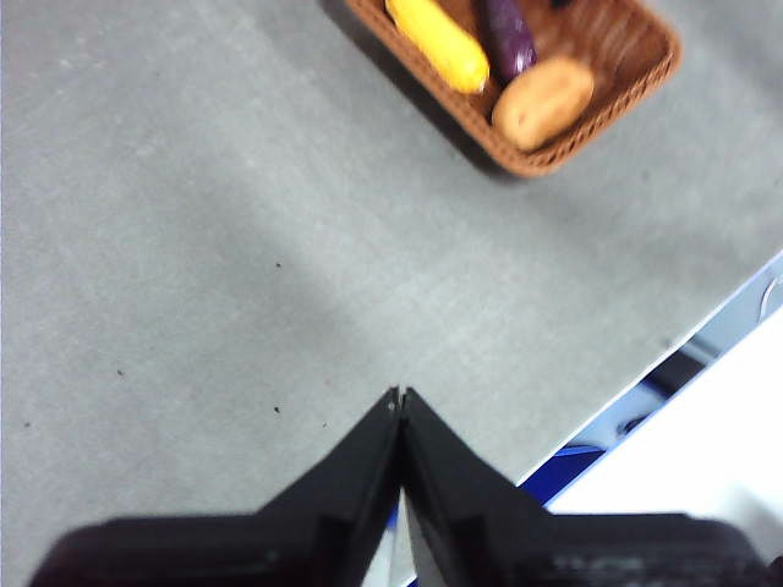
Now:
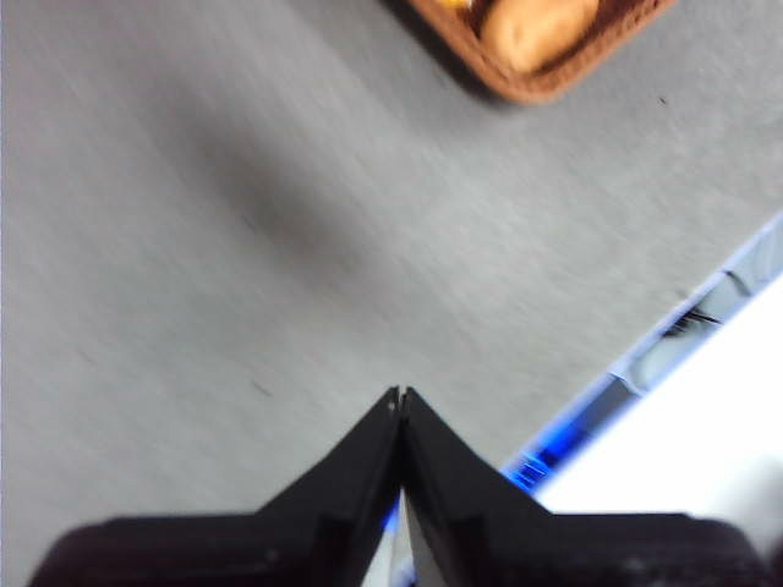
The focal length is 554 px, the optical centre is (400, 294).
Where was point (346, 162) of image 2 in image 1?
[368, 216]
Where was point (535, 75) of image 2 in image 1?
[536, 152]
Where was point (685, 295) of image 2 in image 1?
[667, 344]
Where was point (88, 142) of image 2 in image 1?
[149, 192]
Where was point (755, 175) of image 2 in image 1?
[730, 242]
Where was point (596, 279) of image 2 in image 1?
[586, 326]
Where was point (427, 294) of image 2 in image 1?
[434, 331]
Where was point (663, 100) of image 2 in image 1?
[646, 176]
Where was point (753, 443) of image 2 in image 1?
[736, 484]
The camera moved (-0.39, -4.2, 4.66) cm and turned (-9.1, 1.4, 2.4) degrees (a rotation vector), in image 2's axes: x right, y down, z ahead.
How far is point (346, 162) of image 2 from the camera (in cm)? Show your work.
Same point in image 1: (368, 216)
Lens distortion: small
Corrected for the turn = (368, 216) rotated by (9.1, -1.4, -2.4) degrees = (348, 125)
Disparity in y = 125 - 162 = -37 px
Pixels from centre = 125 - 294 = -169 px
Depth = (focal length · move down - pixels from centre · move ahead) / disparity = (554 · (-4.2) - (-169) · 4.66) / (-37) = (-2326.8 - (-787.54)) / (-37) = -1539.26 / (-37) = 41.6 cm
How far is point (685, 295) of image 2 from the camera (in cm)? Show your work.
Same point in image 1: (667, 344)
Lens distortion: small
Corrected for the turn = (667, 344) rotated by (9.1, -1.4, -2.4) degrees = (650, 245)
Disparity in y = 245 - 295 = -50 px
Pixels from centre = 245 - 294 = -49 px
Depth = (focal length · move down - pixels from centre · move ahead) / disparity = (554 · (-4.2) - (-49) · 4.66) / (-50) = (-2326.8 - (-228.34)) / (-50) = -2098.46 / (-50) = 42.0 cm
